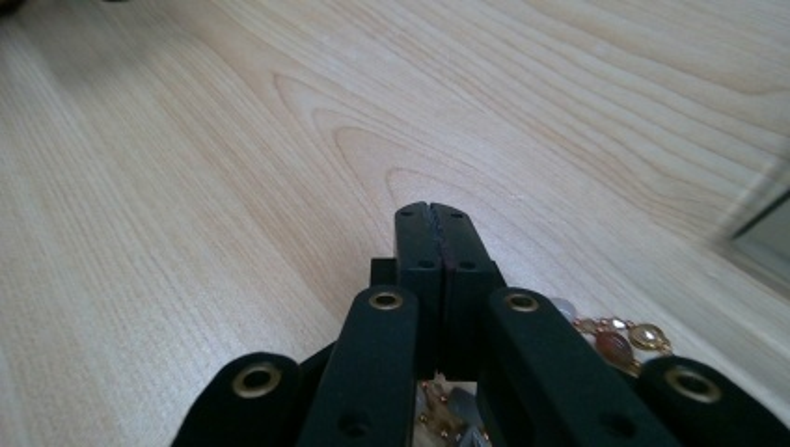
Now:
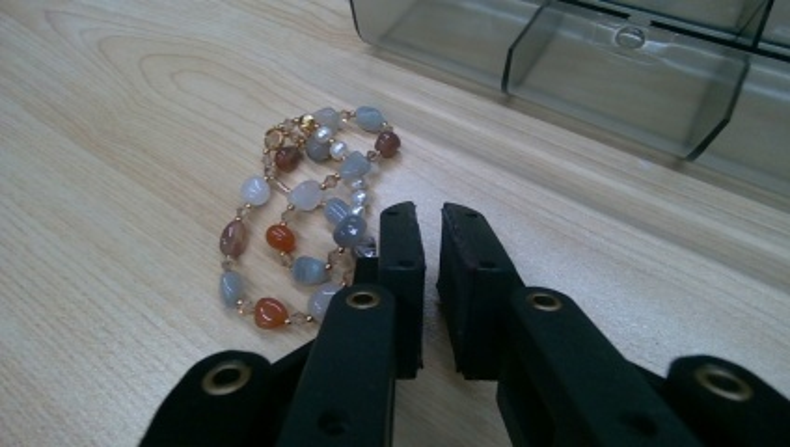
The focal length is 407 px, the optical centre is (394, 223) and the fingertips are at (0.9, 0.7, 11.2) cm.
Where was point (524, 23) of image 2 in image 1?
out of view
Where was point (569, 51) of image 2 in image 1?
out of view
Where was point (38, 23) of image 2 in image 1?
[265, 88]
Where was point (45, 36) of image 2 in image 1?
[273, 108]
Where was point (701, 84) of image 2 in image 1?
out of view
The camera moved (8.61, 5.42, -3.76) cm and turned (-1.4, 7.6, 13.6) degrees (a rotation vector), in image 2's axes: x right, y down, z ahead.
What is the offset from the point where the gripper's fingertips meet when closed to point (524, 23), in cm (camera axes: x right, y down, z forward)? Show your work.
In image 1: out of view, so can't triangulate
Depth ≈ 16.5 cm
Right of the camera = (x − centre x) × depth ÷ focal length = (524 − 394) × 16.5 ÷ 407 = 5.3 cm
Down from the camera = (y − centre y) × depth ÷ focal length = (23 − 223) × 16.5 ÷ 407 = -8.1 cm
Offset = (right, down, depth) − fingertips = (5.3, -8.1, 16.5) − (0.9, 0.7, 11.2) = (4.4, -8.8, 5.3) cm
Would closing now pinch that exact spot? no
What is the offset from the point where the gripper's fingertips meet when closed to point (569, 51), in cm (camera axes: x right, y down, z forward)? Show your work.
In image 1: out of view, so can't triangulate
Depth ≈ 15.5 cm
Right of the camera = (x − centre x) × depth ÷ focal length = (569 − 394) × 15.5 ÷ 407 = 6.7 cm
Down from the camera = (y − centre y) × depth ÷ focal length = (51 − 223) × 15.5 ÷ 407 = -6.6 cm
Offset = (right, down, depth) − fingertips = (6.7, -6.6, 15.5) − (0.9, 0.7, 11.2) = (5.8, -7.3, 4.3) cm
Would closing now pinch that exact spot? no
